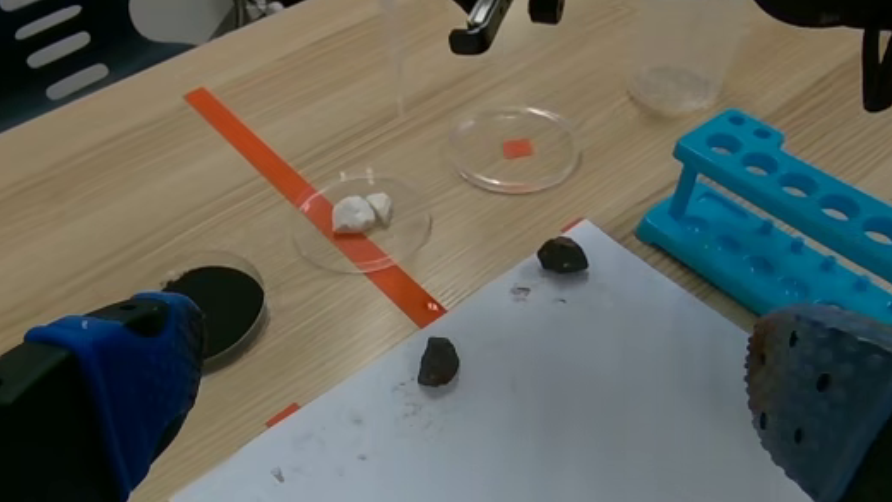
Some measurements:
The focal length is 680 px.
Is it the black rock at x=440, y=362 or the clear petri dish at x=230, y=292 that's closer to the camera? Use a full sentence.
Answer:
Between the black rock at x=440, y=362 and the clear petri dish at x=230, y=292, the one that comes first in depth is the black rock.
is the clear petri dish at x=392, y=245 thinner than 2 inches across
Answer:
no
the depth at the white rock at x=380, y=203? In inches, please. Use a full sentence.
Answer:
The depth of the white rock at x=380, y=203 is 17 inches.
